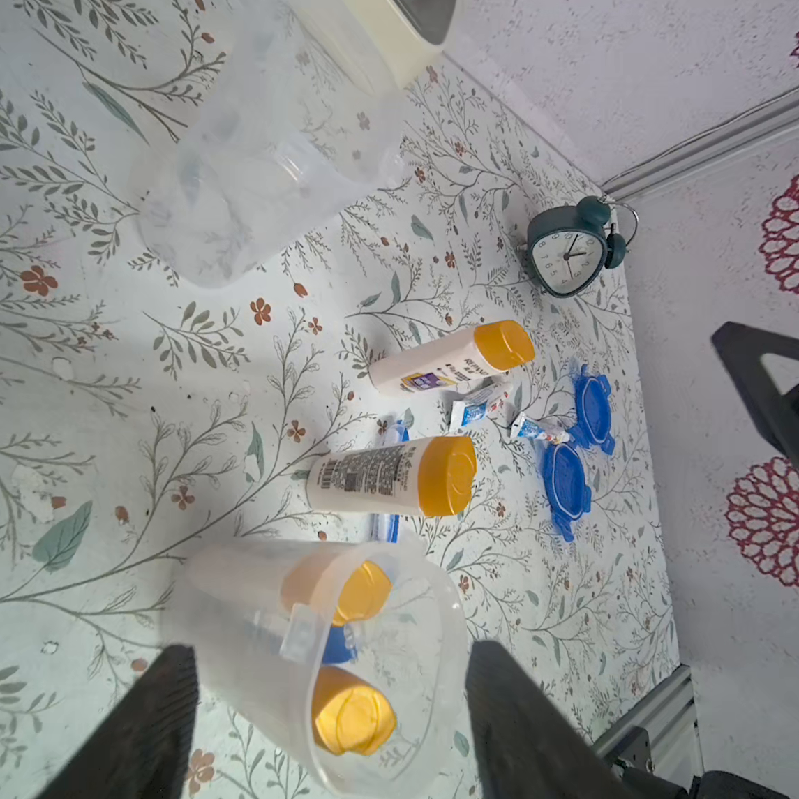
> how far is the yellow-orange cap at pixel (449, 455) off the gripper centerline, left or right?
Right by 5.1 cm.
> Find the left/right offset of the toothpaste tube at pixel (472, 409) relative to the tips of the gripper.
Right by 11.2 cm.
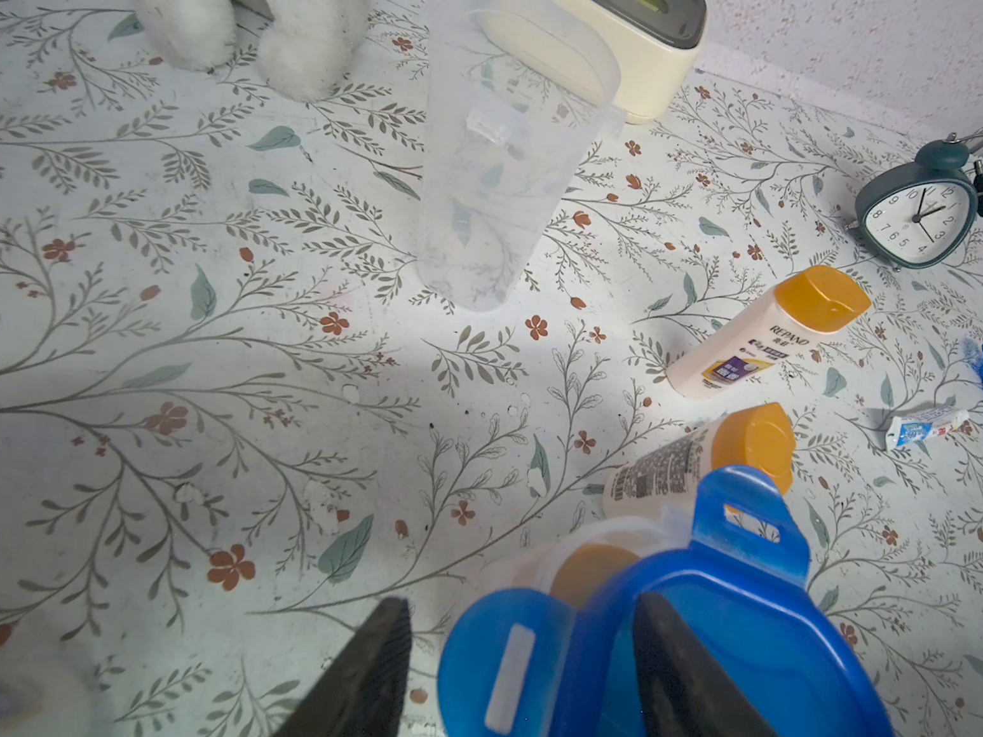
> how far is the white bottle at pixel (796, 316) off the gripper centerline, left or right?
Right by 13.5 cm.
> Find the left/right offset of the toothpaste tube relative to the tips of the gripper.
Right by 29.9 cm.
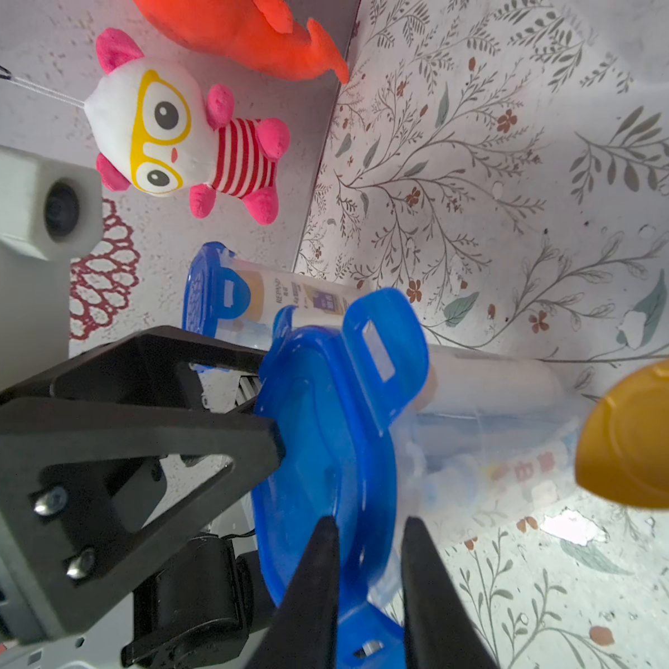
> how far is the blue lid at pixel (205, 308) off the gripper centerline, left or right?
Left by 11.3 cm.
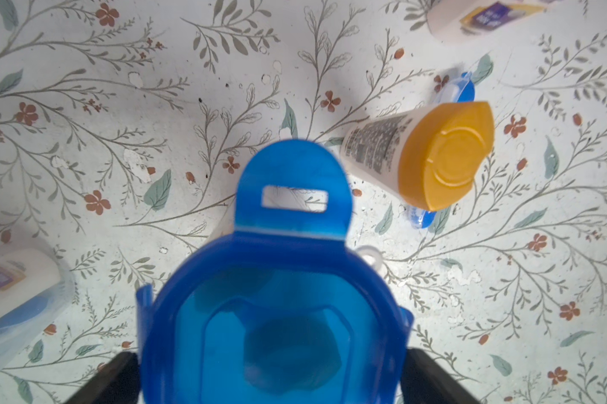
> how far is the orange cap at pixel (448, 145) off the gripper centerline, left or right?
Right by 6.5 cm.
